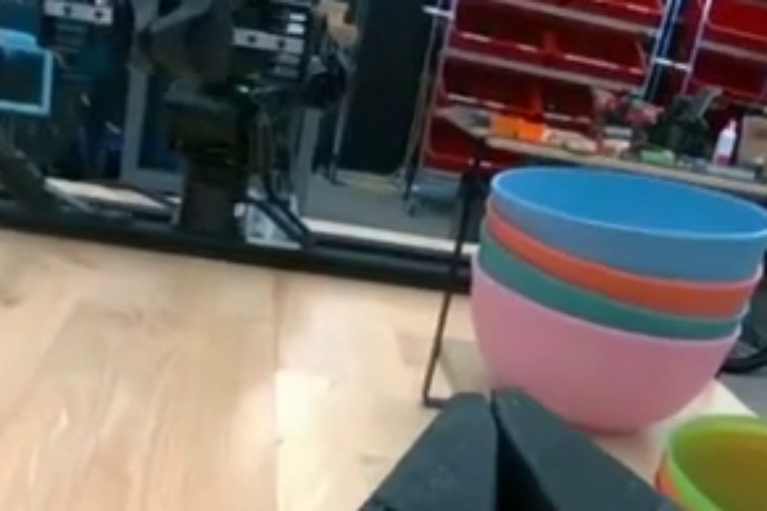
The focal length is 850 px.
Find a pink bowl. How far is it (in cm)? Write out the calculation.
Location: (615, 377)
Edges: (475, 330), (700, 394)
Size in pixels = √((700 − 475)² + (394 − 330)²) = 234 px
Physical size ≈ 12.0 cm
Distance from the camera = focal length × physical size ÷ size in pixels = 850 × 12.0 ÷ 234 = 43.6 cm
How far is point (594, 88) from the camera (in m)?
4.604
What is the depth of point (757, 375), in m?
3.255
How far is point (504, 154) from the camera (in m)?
3.211
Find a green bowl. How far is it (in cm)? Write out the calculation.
Location: (615, 314)
Edges: (479, 256), (718, 338)
Size in pixels = √((718 − 479)² + (338 − 256)²) = 253 px
Physical size ≈ 12.5 cm
Distance from the camera = focal length × physical size ÷ size in pixels = 850 × 12.5 ÷ 253 = 42.0 cm
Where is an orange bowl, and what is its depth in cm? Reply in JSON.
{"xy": [686, 298], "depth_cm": 39.8}
